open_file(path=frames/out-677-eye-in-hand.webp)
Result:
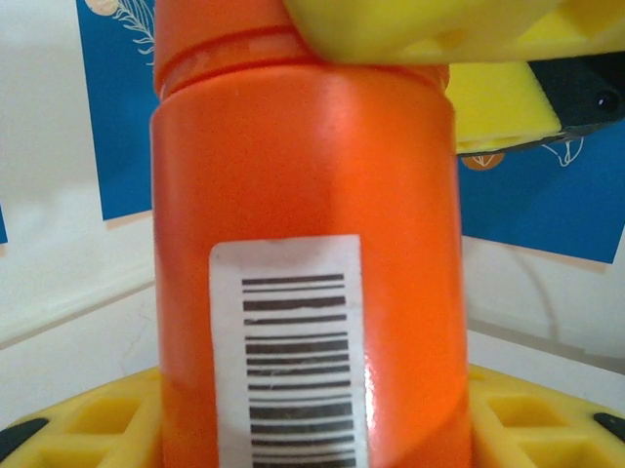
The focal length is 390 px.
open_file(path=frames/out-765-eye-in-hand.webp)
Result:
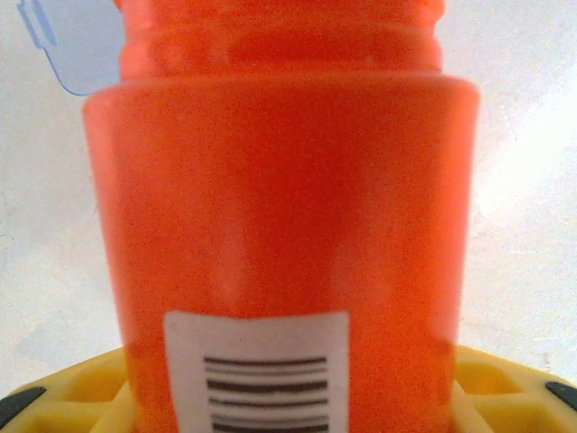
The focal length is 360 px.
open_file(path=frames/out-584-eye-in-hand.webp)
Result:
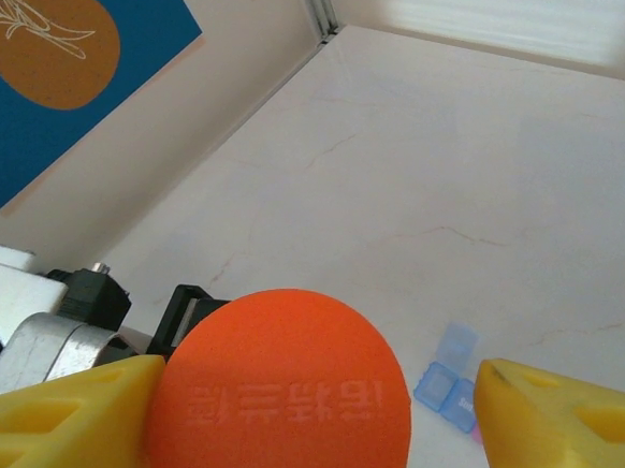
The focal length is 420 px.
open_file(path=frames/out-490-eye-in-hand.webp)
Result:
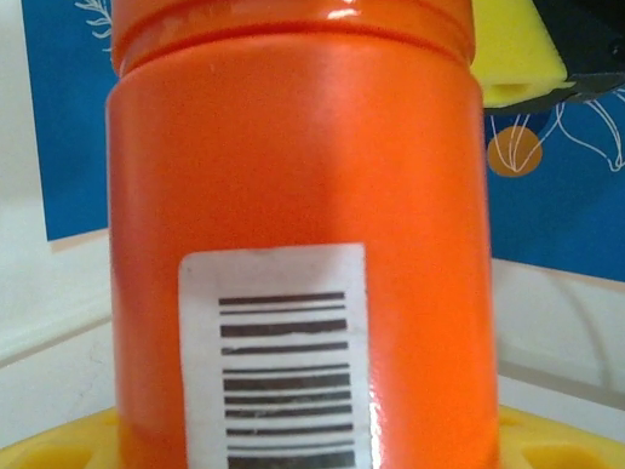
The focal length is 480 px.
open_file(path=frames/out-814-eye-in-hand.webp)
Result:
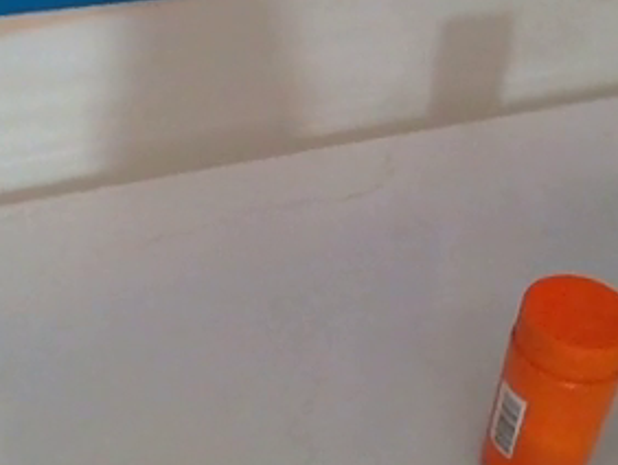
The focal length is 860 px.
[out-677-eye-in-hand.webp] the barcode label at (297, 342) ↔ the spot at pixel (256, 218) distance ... 1.7 centimeters
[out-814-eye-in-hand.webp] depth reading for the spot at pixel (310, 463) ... 43.7 centimeters
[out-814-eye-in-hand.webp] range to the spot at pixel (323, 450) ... 44.4 centimeters
